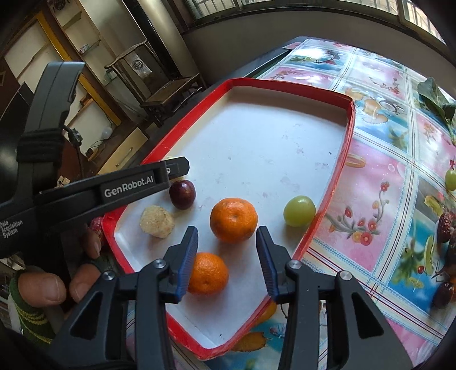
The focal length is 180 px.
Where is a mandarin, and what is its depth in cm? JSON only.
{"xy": [233, 216], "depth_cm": 12.2}
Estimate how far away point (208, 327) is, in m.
0.111
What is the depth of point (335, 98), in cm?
16.4
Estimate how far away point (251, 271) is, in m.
0.127
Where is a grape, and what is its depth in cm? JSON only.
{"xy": [299, 211], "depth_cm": 12.0}
